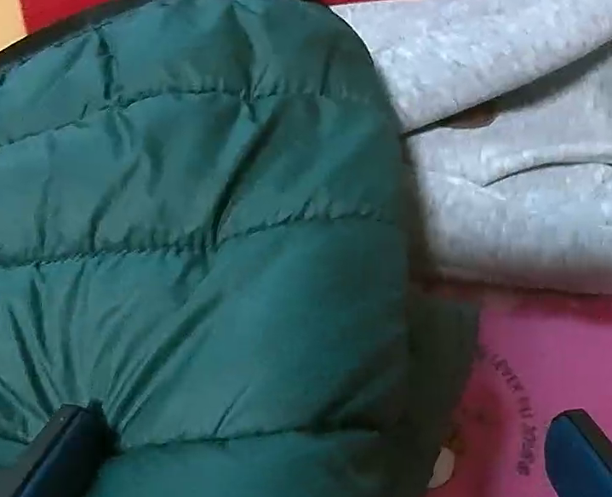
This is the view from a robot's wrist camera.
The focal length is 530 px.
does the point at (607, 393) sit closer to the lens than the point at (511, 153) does Yep.
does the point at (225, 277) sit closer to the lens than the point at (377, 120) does Yep.
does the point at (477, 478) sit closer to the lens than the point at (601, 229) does Yep.
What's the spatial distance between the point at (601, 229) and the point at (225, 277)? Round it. 13 centimeters.
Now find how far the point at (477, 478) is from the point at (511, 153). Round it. 12 centimeters.
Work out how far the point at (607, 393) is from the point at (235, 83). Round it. 15 centimeters.
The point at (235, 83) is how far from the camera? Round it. 14 centimeters.
